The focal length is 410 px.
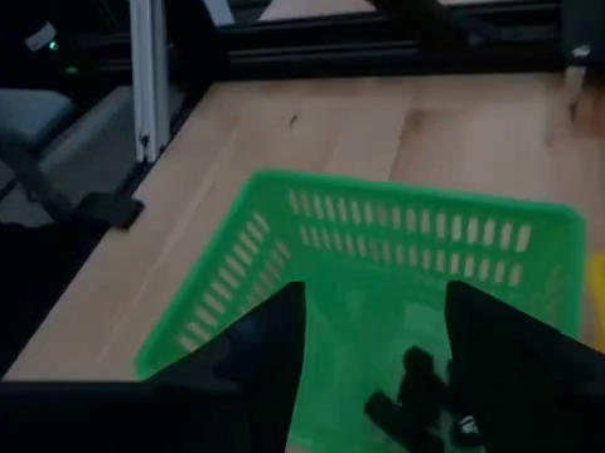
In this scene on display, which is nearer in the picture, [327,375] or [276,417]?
[276,417]

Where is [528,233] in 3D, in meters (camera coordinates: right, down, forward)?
(0.094, 0.003, 0.163)

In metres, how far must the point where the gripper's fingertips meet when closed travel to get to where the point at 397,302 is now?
0.104

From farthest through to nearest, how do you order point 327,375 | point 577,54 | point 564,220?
point 577,54, point 327,375, point 564,220

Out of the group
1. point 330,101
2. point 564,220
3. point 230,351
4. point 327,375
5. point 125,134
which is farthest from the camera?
point 125,134

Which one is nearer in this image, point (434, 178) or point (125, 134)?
point (434, 178)

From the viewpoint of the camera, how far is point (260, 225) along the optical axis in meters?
0.214

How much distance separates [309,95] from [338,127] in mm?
55

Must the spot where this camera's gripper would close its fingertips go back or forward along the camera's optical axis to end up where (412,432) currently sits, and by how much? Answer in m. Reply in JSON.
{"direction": "forward", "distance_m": 0.057}

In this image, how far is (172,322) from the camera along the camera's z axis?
0.172 meters

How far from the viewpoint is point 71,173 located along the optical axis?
1.182ft

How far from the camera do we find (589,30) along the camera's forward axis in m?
0.260

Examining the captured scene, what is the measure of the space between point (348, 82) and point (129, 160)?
19.3 cm

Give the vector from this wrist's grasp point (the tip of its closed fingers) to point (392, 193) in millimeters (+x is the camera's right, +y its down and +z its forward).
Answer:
(21, -34, 72)

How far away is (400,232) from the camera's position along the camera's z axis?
195 mm

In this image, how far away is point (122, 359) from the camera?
0.769 ft

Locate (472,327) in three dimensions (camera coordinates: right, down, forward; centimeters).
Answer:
(3.6, 2.2, 8.5)

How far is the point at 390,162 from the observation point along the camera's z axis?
0.271 meters

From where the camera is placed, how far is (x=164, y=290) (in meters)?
0.257

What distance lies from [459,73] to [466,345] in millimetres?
280

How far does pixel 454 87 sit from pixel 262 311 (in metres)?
0.279

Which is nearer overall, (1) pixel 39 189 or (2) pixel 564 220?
(2) pixel 564 220

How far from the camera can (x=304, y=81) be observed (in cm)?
36.1

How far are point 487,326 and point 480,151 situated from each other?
20.6 cm

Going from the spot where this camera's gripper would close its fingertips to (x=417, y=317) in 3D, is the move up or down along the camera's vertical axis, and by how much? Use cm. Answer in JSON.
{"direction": "down", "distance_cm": 2.6}

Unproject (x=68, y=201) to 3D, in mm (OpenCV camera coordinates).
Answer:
(-183, -19, 334)

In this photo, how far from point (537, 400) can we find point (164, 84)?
338 mm
